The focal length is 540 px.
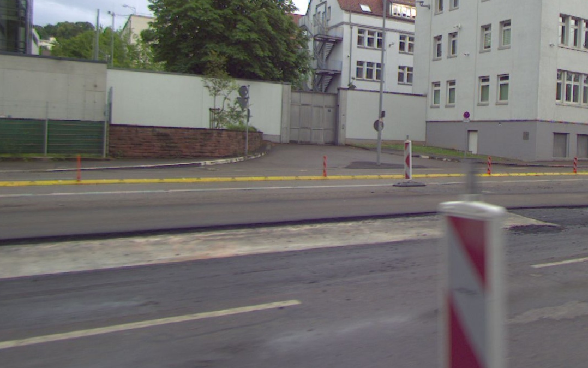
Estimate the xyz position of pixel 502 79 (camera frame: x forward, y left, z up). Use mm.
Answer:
(36818, -15018, 7237)

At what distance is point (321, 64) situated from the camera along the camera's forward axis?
63166 millimetres

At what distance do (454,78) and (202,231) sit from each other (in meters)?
36.8

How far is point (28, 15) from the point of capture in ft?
148

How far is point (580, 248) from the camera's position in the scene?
265 inches

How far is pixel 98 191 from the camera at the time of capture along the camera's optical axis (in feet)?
40.2

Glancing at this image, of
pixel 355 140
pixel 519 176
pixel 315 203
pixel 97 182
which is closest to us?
pixel 315 203

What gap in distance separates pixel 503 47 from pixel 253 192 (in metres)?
30.2

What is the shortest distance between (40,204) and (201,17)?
30677 mm

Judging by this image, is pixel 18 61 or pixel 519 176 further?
pixel 18 61

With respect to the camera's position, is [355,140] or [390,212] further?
[355,140]

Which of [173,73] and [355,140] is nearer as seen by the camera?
[173,73]

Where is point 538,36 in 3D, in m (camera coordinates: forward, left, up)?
(33.19, -16.19, 9.39)

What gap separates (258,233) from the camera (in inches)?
322

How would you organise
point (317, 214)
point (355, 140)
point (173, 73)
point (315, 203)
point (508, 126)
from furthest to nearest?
point (355, 140) > point (173, 73) > point (508, 126) > point (315, 203) > point (317, 214)

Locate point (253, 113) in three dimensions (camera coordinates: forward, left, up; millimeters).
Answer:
(40174, 2879, 4972)

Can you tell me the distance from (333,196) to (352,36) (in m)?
54.0

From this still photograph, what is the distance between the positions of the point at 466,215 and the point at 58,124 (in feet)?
64.2

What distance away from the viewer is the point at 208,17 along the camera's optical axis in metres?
37.9

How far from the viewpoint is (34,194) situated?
11486mm

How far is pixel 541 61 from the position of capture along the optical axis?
33.5 m

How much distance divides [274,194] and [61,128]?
51.8 ft

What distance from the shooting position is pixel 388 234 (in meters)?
8.11
